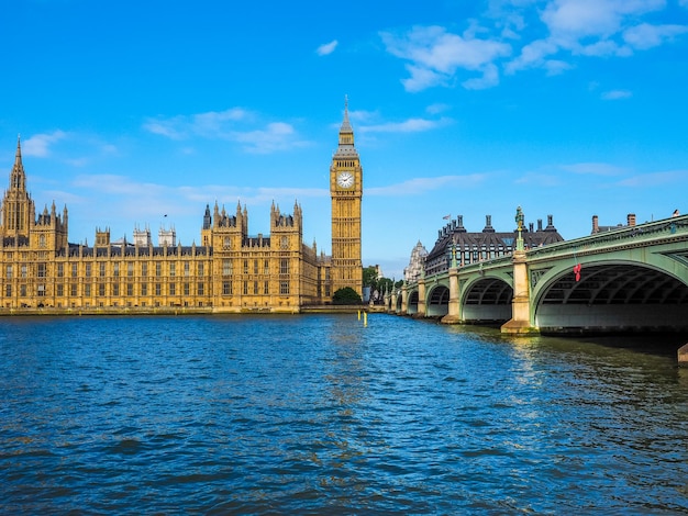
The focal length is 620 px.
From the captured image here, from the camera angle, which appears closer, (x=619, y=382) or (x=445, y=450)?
(x=445, y=450)

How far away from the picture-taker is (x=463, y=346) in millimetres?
46125

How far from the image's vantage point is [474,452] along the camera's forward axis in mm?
15516

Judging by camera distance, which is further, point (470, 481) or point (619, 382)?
point (619, 382)

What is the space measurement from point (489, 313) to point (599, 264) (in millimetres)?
41862

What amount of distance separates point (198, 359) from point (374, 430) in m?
22.5

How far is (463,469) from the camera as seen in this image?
1418 cm

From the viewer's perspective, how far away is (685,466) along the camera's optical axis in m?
14.0

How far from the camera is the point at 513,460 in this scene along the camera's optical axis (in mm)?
14867

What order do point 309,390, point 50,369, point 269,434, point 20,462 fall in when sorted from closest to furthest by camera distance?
point 20,462 < point 269,434 < point 309,390 < point 50,369

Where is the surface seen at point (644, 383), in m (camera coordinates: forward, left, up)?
(25.81, -12.47, -5.22)

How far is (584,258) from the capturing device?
129 feet

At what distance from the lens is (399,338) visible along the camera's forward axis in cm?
5762

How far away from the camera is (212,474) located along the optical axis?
13.9 metres

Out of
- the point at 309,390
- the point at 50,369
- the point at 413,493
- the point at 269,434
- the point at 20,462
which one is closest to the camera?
the point at 413,493

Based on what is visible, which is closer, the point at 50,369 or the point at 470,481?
the point at 470,481

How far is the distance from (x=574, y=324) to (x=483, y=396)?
1239 inches

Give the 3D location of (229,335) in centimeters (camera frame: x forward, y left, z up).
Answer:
(6281, 1159, -782)

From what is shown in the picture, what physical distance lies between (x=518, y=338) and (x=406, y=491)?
130 ft

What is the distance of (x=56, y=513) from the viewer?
37.9 feet

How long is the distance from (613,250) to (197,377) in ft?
79.2

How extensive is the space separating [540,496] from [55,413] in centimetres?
1593

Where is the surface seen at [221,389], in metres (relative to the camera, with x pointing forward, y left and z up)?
(25.92, 5.10, -5.47)
